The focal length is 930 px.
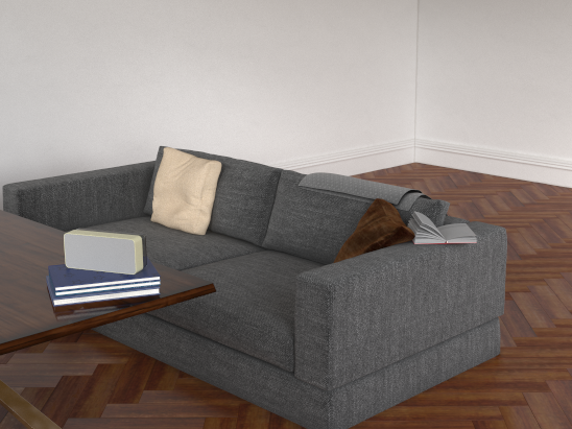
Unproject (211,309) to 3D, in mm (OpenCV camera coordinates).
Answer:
(-333, 425, 4160)

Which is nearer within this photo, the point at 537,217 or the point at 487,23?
the point at 537,217

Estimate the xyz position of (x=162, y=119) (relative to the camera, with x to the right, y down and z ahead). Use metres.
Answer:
(-0.96, -0.74, 7.23)

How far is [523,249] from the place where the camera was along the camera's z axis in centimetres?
630

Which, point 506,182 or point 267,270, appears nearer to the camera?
point 267,270

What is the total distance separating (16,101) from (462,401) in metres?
3.85

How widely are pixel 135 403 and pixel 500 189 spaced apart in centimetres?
498

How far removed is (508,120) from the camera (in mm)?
8597

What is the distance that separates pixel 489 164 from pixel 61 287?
6.40 meters

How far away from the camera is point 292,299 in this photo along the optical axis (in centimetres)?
416

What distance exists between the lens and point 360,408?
12.5 ft

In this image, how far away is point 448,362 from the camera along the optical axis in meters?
4.21

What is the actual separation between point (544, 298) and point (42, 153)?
3564 mm

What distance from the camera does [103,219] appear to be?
5.70 metres

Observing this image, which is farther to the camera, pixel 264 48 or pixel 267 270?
pixel 264 48

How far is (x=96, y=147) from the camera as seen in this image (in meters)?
6.87

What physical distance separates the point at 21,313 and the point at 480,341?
7.47 ft

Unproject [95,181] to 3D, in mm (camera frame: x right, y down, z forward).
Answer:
(-1143, -201, 5611)

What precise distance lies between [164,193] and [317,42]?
327 cm

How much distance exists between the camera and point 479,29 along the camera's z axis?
8.66m

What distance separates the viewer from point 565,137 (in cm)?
819

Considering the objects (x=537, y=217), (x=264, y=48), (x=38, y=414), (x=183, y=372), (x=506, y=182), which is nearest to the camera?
(x=38, y=414)

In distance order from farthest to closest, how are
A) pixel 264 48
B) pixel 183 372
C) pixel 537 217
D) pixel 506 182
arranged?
1. pixel 506 182
2. pixel 264 48
3. pixel 537 217
4. pixel 183 372
